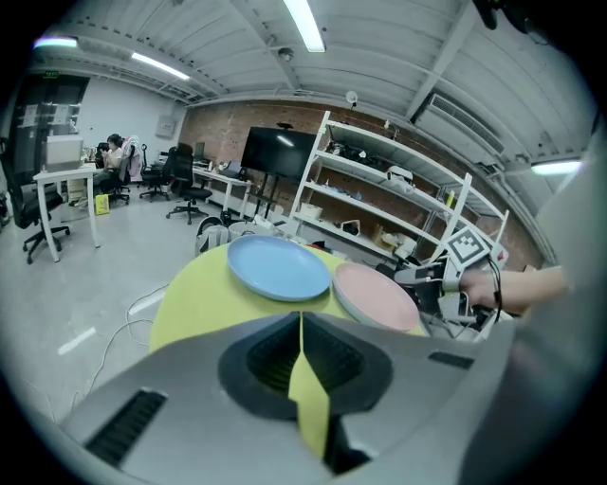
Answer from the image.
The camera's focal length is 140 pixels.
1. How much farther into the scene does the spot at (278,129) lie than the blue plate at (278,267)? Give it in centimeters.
143.3 cm.
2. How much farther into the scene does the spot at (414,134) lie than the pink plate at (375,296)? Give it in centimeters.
121.5 cm.
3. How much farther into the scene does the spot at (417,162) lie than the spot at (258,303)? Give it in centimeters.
113.7 cm.
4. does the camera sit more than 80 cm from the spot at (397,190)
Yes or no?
Yes.
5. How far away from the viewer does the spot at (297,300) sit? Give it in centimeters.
23.9 cm.
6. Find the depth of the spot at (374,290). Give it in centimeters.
38.6 cm.
